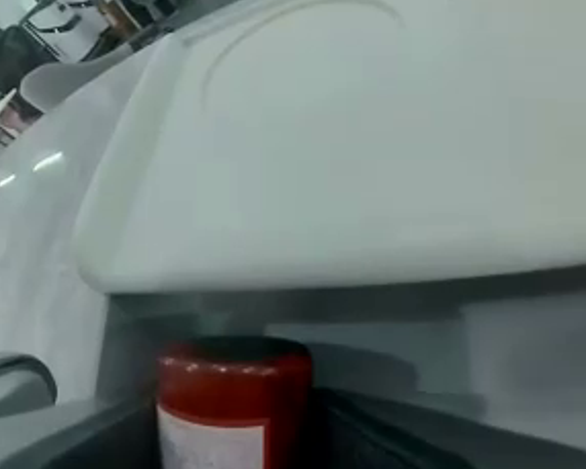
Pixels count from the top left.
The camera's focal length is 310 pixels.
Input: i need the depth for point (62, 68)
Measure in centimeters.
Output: The depth is 70.1 cm.
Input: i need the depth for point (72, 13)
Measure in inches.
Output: I'd say 99.2 in.
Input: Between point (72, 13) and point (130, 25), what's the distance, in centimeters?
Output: It's about 70.8 cm.
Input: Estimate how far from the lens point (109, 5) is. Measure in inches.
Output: I'd estimate 107.7 in.
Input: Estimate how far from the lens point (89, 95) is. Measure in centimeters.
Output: 39.9 cm, roughly.
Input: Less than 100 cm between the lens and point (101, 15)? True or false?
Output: False.
